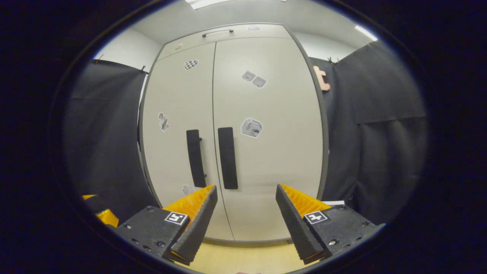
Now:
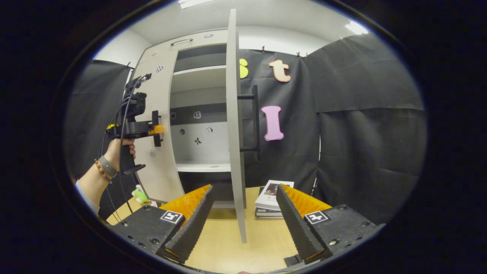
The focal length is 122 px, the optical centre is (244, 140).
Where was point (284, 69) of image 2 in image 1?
[322, 76]
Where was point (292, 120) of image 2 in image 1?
[336, 133]
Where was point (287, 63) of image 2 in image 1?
[323, 70]
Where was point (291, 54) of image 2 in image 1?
[324, 60]
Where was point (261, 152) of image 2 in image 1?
hidden
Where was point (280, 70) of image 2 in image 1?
[319, 78]
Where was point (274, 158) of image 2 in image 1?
hidden
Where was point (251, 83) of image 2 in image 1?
hidden
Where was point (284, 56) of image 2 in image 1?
[318, 62]
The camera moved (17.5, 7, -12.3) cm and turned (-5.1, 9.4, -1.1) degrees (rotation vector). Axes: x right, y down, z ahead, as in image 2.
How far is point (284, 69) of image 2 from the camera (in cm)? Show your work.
Match in image 1: (322, 76)
Lens distortion: too large to triangulate
Estimated depth ≈ 89.9 cm
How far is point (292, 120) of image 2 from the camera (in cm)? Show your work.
Match in image 1: (336, 133)
Lens distortion: too large to triangulate
Estimated depth ≈ 95.1 cm
